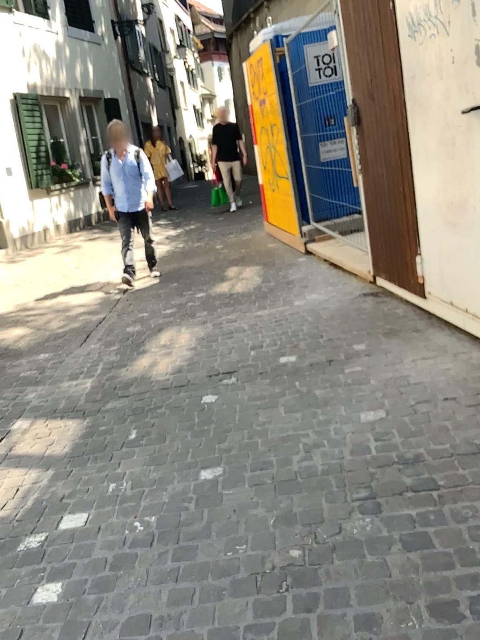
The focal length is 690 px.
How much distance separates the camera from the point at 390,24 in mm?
3978

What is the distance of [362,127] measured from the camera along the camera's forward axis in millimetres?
4557

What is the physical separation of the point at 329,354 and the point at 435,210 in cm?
99

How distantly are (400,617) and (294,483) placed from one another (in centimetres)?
85

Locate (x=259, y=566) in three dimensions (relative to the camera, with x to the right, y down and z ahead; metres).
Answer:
(0.06, 0.79, 2.18)

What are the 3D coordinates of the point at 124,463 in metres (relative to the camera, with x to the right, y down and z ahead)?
(-0.52, 0.65, 3.09)

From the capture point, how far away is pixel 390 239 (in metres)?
4.63

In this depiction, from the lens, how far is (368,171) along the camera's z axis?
464cm

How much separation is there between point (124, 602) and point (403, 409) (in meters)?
1.57

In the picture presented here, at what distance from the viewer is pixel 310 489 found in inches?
102

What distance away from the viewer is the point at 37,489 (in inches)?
118

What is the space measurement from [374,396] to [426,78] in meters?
1.65

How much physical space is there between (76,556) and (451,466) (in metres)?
1.41

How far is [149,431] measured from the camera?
11.2 feet

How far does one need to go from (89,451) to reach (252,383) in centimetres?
98

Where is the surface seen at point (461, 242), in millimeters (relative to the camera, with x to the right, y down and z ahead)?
(1135, -396, 3579)

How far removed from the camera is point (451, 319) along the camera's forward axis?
12.9ft

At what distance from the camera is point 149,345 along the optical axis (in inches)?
192
